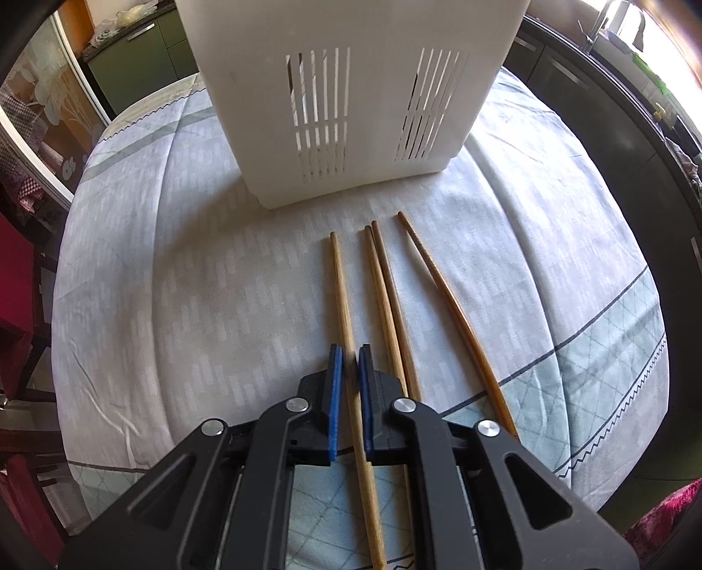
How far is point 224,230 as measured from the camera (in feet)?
0.489

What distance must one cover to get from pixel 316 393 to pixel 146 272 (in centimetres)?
13.8

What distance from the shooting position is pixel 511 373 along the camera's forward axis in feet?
0.419

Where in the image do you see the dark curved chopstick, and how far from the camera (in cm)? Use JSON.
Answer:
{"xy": [443, 290], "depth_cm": 13.9}

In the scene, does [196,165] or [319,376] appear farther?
[196,165]

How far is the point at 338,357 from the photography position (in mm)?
111

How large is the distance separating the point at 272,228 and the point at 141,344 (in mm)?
109

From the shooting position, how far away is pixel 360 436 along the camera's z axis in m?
0.115

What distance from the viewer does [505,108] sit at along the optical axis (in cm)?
21.2

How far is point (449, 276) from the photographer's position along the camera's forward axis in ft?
0.474

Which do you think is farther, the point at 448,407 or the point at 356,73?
the point at 448,407

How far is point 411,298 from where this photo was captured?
0.140 meters

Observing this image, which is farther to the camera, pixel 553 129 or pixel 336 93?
pixel 553 129

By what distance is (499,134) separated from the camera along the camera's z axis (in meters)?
0.191

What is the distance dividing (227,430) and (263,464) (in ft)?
0.063

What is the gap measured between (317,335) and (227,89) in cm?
11.7

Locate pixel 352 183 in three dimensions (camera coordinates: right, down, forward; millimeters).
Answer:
(2, -62, 153)

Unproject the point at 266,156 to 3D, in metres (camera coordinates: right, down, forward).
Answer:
(-0.038, -0.061, 0.112)
